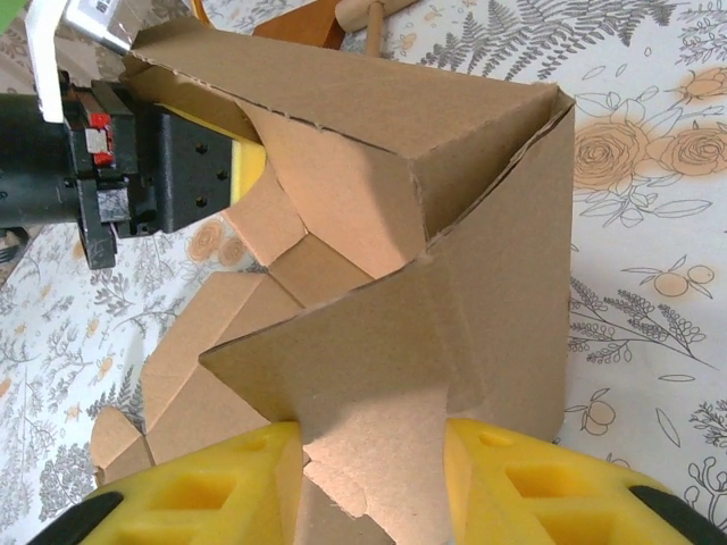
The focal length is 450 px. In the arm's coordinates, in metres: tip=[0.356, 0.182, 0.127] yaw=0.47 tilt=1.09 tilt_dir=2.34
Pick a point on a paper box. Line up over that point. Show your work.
Paper box: pixel (387, 135)
Going straight down, the gripper lands at: (376, 442)
Offset right in the image ≈ 0.027 m
Offset up in the image ≈ 0.039 m
Image right, in the arm's axes = (cos(yaw), sin(yaw)) = (cos(0.47), sin(0.47)) = (0.892, 0.453)
Image up, in the arm's axes = (-sin(yaw), cos(yaw)) = (-0.453, 0.892)
Move = offset right × image right + offset up × image up = 0.027 × (0.892, 0.453) + 0.039 × (-0.453, 0.892) = (0.006, 0.047) m
Target = tip + move = (0.356, 0.182) + (0.006, 0.047) = (0.362, 0.229) m
Distance to move = √(0.006² + 0.047²) = 0.047 m
Already lined up (within 0.02 m)? 0.047 ≥ 0.02, so no
